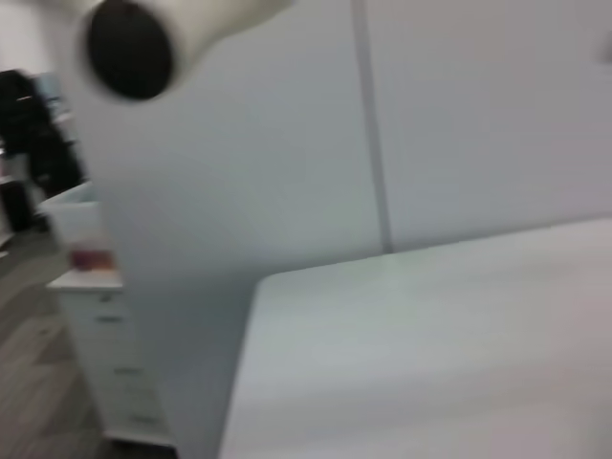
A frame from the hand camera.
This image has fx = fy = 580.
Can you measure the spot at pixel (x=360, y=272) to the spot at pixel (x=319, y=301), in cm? The 3D distance between the spot at pixel (x=360, y=272) and the spot at pixel (x=319, y=301) comes to 9.1 centimeters.
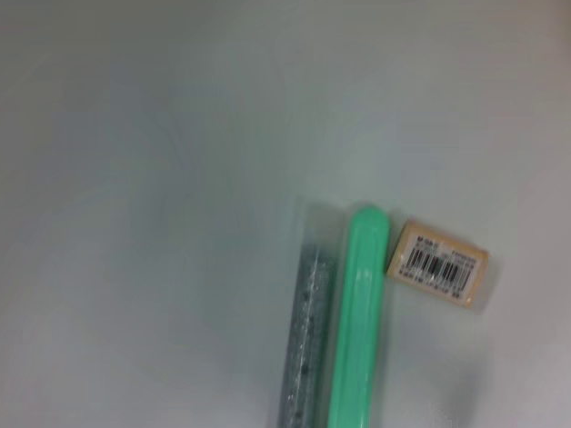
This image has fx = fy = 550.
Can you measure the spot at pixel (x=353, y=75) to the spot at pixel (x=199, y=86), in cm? The 3D distance between the spot at pixel (x=353, y=75) and the spot at pixel (x=199, y=86) comes to 6.3 centimeters.
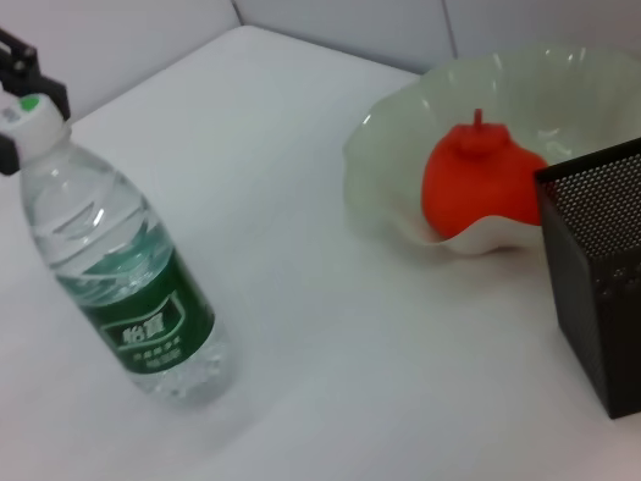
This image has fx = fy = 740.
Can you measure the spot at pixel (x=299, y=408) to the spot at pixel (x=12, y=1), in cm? The 3D distance between the spot at pixel (x=299, y=408) and the spot at pixel (x=12, y=1) comes to 62.1 centimeters.
